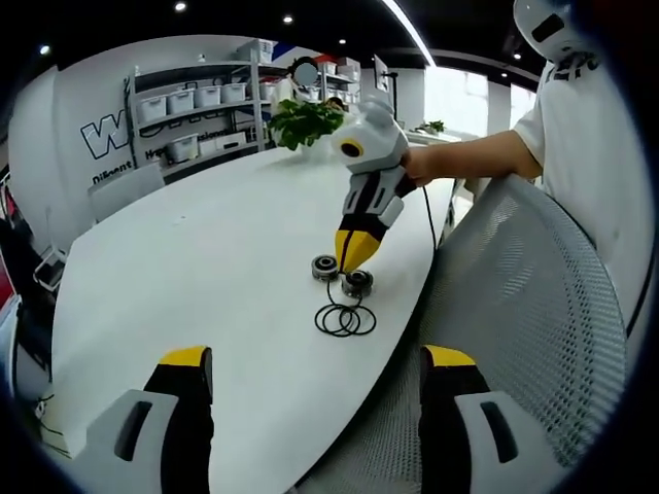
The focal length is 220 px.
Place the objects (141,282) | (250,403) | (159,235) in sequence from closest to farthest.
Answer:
(250,403)
(141,282)
(159,235)

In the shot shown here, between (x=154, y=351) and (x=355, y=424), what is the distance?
256 millimetres

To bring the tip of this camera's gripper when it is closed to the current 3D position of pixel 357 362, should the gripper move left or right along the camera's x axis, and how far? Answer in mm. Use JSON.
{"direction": "right", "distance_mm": 30}

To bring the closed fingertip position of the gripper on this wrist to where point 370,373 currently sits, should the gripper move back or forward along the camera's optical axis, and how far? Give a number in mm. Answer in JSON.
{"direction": "forward", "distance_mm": 77}

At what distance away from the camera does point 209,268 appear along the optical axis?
1.103 ft

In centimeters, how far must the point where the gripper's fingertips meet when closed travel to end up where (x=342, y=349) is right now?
11.3

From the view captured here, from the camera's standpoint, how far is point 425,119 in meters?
4.234

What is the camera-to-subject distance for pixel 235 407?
0.160 m

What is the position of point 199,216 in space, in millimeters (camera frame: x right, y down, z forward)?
(-340, -93, 515)

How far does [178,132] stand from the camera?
1.893 m

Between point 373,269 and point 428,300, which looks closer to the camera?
point 428,300

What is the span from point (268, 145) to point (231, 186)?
2.174 m

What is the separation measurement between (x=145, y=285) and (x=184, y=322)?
154 millimetres

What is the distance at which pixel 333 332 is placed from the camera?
0.771 ft

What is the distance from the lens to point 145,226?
50.3 centimetres

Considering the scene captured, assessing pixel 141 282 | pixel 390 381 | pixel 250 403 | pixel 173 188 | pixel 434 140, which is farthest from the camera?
pixel 434 140

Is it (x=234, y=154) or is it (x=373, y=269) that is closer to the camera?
(x=373, y=269)

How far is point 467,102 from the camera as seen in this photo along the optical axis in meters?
3.405

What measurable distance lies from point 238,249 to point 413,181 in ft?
1.025

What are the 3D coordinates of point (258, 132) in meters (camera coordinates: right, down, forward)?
(-0.813, -1.460, 2.312)

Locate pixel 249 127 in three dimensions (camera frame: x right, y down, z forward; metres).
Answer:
(-1.055, -1.734, 2.571)

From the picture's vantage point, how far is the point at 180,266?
342 millimetres

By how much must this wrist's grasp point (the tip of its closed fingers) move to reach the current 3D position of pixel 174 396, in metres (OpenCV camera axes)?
(-0.061, -0.003, -0.061)

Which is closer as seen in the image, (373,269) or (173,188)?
(373,269)

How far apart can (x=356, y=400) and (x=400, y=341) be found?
0.088 metres

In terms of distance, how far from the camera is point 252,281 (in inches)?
12.13

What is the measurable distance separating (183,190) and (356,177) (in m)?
0.807
